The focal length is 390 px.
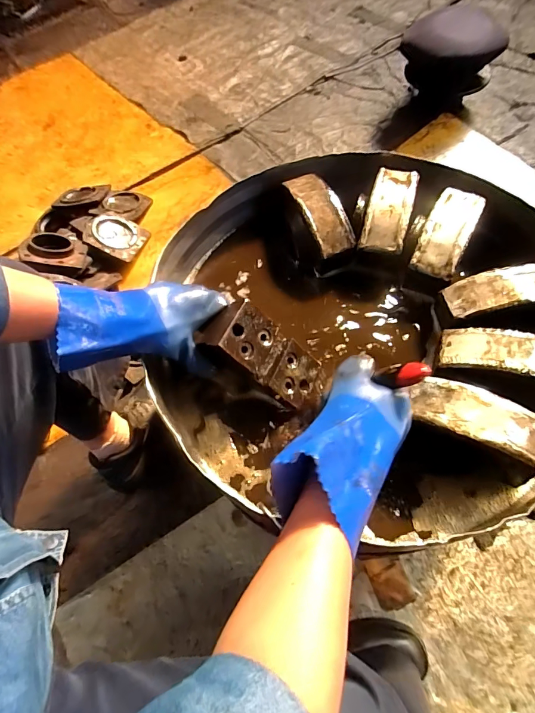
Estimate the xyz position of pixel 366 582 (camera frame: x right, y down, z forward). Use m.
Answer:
(0.162, 0.369, 0.631)

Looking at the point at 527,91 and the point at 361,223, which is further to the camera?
the point at 527,91

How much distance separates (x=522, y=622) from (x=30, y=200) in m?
1.634

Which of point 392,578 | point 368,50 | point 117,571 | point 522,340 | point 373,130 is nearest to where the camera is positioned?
point 522,340

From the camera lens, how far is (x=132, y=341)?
0.416 meters

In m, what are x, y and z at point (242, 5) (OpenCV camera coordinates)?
(-0.107, -1.513, 1.665)

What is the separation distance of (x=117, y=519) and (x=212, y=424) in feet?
1.255

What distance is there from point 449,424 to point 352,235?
0.299 metres

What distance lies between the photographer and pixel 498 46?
3.555 ft

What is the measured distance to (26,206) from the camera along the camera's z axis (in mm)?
1270

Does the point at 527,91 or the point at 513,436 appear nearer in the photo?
the point at 513,436

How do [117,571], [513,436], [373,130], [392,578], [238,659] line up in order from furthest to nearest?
[373,130]
[117,571]
[392,578]
[513,436]
[238,659]

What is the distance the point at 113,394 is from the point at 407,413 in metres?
0.494

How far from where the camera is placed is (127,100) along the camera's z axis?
1.383 metres

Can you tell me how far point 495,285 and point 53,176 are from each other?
1.321 meters

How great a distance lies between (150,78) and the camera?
1458mm

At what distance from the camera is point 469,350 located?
45.3cm

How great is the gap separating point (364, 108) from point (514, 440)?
1.261 m

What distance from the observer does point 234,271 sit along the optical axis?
0.625 m

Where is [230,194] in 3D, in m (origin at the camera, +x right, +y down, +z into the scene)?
(-0.058, -0.253, 0.606)

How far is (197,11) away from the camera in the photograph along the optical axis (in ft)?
5.555

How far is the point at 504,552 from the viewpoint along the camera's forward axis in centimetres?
64.5

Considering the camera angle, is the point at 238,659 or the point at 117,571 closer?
the point at 238,659
